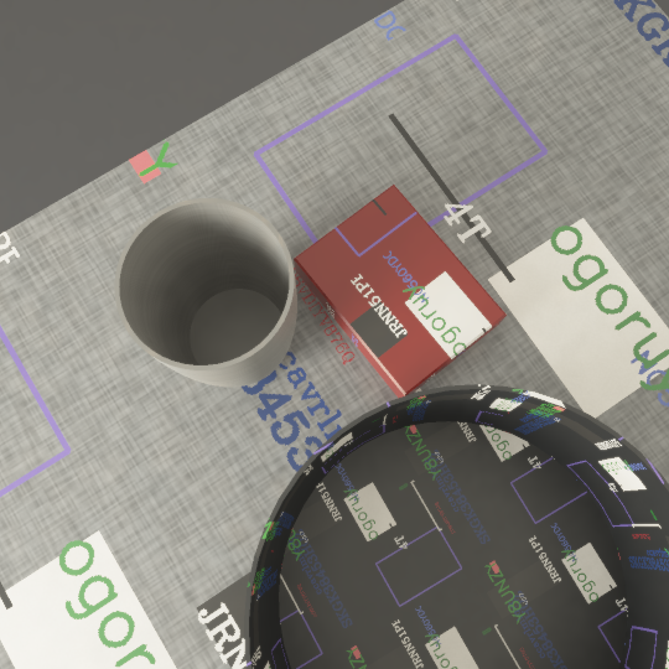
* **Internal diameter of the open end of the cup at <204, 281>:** 4.8 cm
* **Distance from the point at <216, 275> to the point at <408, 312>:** 7.0 cm
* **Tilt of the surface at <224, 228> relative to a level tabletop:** 88°
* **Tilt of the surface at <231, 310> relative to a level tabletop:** 0°
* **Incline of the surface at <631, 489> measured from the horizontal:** 88°
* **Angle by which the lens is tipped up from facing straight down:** 13°
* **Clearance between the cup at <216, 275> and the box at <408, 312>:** 1.0 cm
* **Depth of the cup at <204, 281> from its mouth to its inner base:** 6.8 cm
